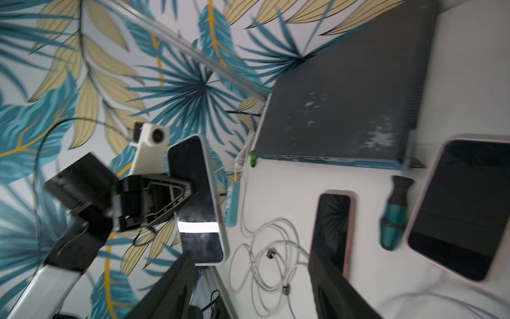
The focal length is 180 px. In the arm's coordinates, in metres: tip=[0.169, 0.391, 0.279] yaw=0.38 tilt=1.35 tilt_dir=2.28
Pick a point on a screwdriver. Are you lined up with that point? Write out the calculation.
Screwdriver: pixel (394, 219)
Where the gripper would land if lowered straight down: (436, 296)
Error right in the picture ~ 0.004 m
Error up in the picture ~ 0.077 m
Picture right, in the arm's axes = (cos(yaw), sin(yaw)) = (cos(0.38), sin(0.38)) = (0.929, 0.371)
Picture up, in the arm's axes = (-sin(yaw), cos(yaw)) = (-0.371, 0.929)
Move = error right * picture right + error up * picture up = 0.004 * (0.929, 0.371) + 0.077 * (-0.371, 0.929) = (-0.025, 0.073) m
Target = tip + move = (0.169, 0.391) + (-0.025, 0.073) = (0.144, 0.464) m
Length of the move = sqrt((-0.025)**2 + 0.073**2) = 0.077 m
Lined up (within 0.02 m)? 0.077 >= 0.02, so no
